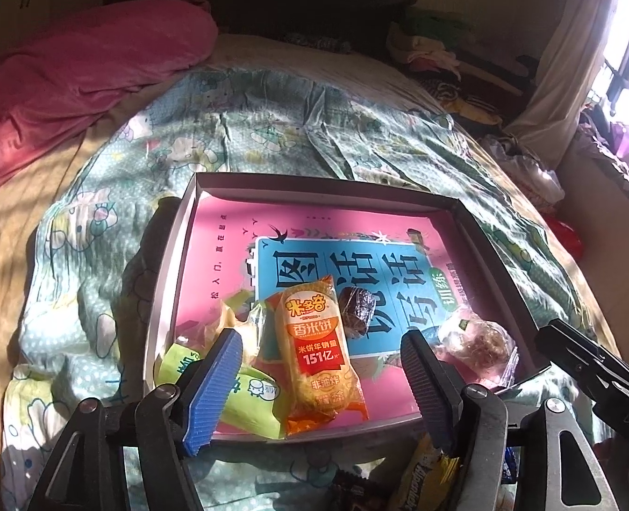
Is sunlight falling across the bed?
Yes, it is.
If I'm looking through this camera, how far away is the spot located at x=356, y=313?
18.7 centimetres
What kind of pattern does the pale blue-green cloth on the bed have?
It has a print of cartoon characters.
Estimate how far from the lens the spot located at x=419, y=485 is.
10.9 centimetres
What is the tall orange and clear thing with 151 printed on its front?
It's a packaged snack in an orange wrapper.
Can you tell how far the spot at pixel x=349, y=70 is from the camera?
95.0 centimetres
